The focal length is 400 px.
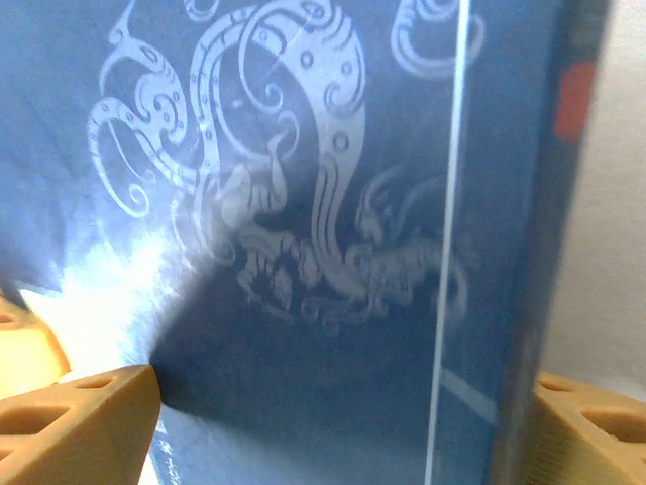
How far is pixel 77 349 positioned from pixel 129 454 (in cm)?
3.7

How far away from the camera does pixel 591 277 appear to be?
0.105 meters

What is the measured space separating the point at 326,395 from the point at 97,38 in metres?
0.074

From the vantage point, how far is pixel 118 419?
7.8cm

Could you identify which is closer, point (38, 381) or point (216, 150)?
point (216, 150)

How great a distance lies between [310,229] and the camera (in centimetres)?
6.2

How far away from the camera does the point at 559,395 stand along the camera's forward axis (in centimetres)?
7.5

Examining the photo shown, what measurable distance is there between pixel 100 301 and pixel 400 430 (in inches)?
2.90

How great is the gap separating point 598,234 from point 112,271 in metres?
0.121

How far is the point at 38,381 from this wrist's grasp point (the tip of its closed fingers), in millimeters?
76

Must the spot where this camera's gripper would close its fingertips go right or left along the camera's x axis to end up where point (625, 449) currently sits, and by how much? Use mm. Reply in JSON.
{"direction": "right", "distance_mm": 45}

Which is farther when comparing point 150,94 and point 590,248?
point 590,248

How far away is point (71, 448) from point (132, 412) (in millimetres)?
20

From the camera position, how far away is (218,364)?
3.27 inches

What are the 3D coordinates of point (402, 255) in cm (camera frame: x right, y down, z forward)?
(1.2, 0.2, 5.8)

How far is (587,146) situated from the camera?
0.343ft

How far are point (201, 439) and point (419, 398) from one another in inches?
2.30

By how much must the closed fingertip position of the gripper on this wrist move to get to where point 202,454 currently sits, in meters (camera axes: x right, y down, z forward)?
(-0.030, 0.019, 0.003)

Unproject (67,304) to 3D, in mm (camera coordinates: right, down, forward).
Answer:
(-65, 16, 101)

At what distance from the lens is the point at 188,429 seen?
3.79 inches

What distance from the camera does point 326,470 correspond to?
8.0 cm

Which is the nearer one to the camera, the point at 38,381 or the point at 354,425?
the point at 354,425

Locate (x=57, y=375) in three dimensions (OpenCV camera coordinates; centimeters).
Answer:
(-7.1, 3.7, 10.6)

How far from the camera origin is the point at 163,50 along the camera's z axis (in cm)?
6.3
